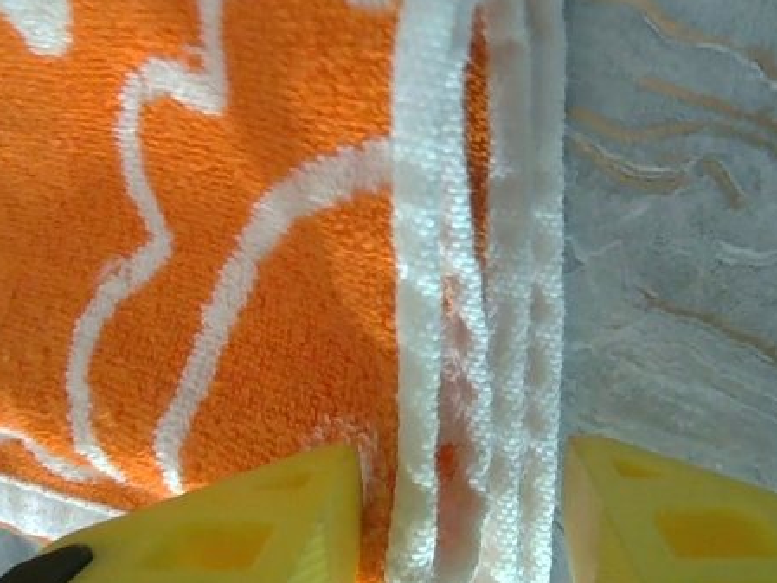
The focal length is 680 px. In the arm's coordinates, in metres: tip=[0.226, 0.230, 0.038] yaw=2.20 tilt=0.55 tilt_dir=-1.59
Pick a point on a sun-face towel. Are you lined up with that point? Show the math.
Sun-face towel: at (232, 128)
Where the gripper would land: (463, 472)
Offset right in the image ≈ -0.035 m
Offset up in the image ≈ 0.048 m
Image right, in the arm's axes = (cos(yaw), sin(yaw)) = (cos(2.20), sin(2.20)) = (-0.589, 0.808)
Image up, in the arm's axes = (-sin(yaw), cos(yaw)) = (-0.808, -0.589)
Move = offset right × image right + offset up × image up = -0.035 × (-0.589, 0.808) + 0.048 × (-0.808, -0.589) = (-0.018, -0.057) m
New position = tip + move = (0.226, 0.230) + (-0.018, -0.057) = (0.208, 0.173) m
Length of the move = √((-0.018)² + (-0.057)²) = 0.060 m
Lined up (within 0.02 m)? 0.060 ≥ 0.02, so no
